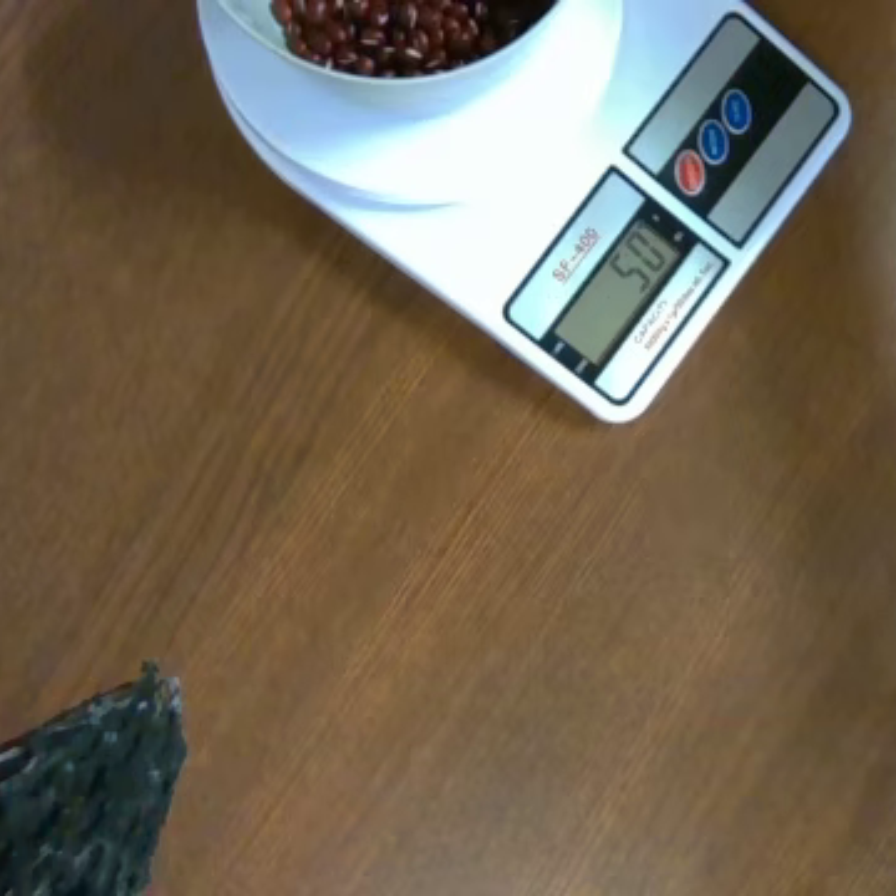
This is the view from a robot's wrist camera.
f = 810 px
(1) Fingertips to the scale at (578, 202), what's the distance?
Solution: I'd put it at 0.227 metres.
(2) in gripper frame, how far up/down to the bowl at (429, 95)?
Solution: The gripper should go 0.061 metres up.
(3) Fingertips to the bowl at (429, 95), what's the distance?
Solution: I'd put it at 0.206 metres.
